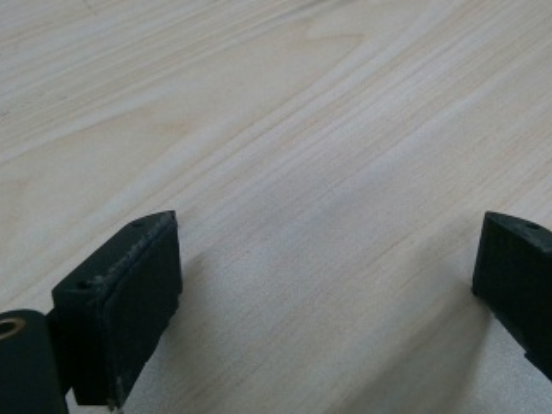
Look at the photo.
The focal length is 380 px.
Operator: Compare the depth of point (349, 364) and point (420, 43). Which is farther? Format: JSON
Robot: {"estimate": "point (420, 43)"}
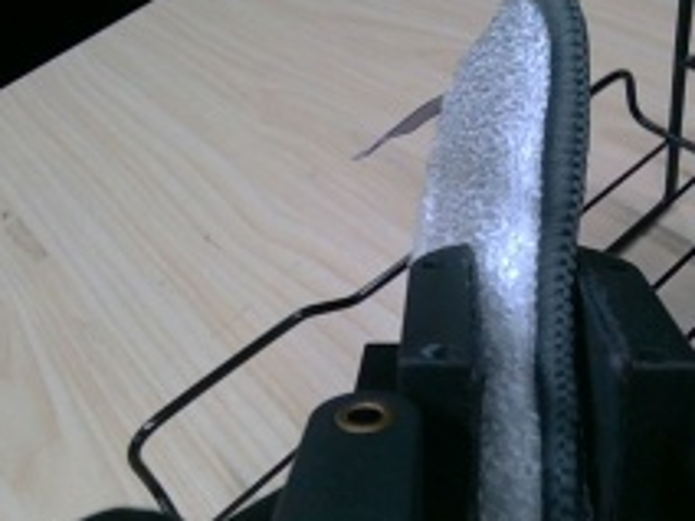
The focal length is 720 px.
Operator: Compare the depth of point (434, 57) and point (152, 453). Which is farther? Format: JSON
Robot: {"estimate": "point (434, 57)"}
